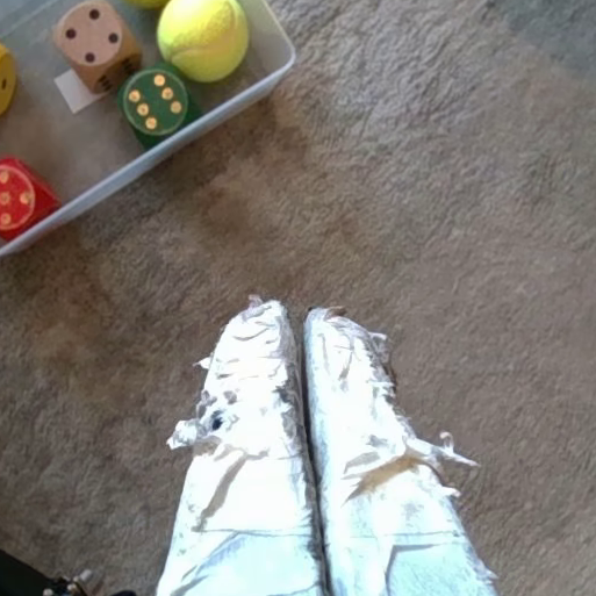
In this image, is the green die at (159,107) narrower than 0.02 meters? No
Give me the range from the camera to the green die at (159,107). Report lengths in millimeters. About 540 millimeters
